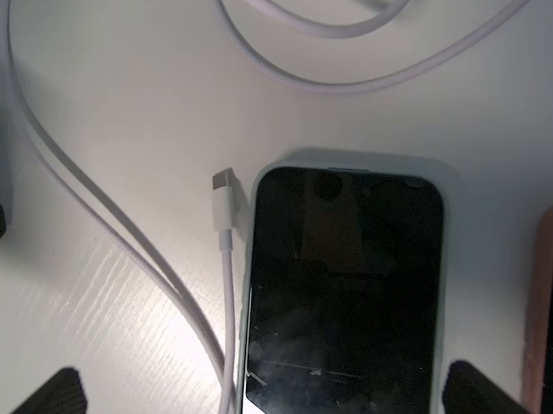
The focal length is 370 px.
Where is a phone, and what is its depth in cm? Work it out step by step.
Location: (339, 369)
Edge pixels: (242, 324), (437, 330)
Span in the image = sqrt((437 - 242)^2 + (330 - 324)^2) = 195 px
True span ≈ 7.5 cm
Distance from the camera = focal length * true span / span in the image = 370 * 7.5 / 195 = 14.2 cm
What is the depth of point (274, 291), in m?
0.15
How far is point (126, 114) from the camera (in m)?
0.18
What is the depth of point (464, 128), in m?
0.14
